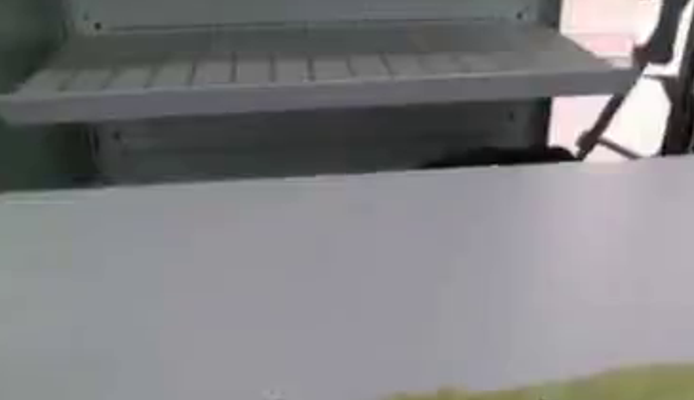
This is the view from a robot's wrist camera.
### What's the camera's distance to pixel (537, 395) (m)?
0.245 m

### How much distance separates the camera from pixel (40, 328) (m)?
0.296 m

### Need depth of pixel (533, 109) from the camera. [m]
1.309 m

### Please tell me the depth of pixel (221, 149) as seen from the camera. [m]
1.259 m

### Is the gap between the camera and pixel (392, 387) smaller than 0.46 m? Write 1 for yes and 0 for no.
1

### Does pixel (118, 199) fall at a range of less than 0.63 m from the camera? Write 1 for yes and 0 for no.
1

